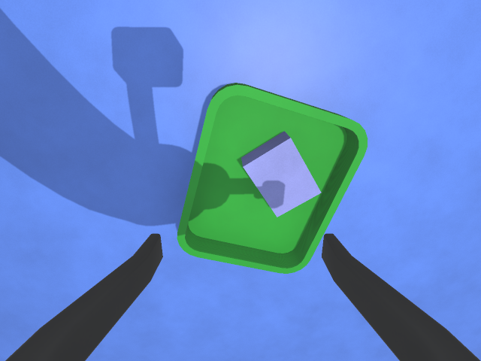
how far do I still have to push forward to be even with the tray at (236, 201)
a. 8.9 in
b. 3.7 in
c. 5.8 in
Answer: b.
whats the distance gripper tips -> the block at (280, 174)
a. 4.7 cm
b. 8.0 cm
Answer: b.
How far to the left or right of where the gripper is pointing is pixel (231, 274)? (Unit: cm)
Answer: 1.1 cm left
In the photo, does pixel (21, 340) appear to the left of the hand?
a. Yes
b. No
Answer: a.
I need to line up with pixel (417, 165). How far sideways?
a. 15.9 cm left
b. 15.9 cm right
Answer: b.
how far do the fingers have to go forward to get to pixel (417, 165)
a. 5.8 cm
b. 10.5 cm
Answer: b.
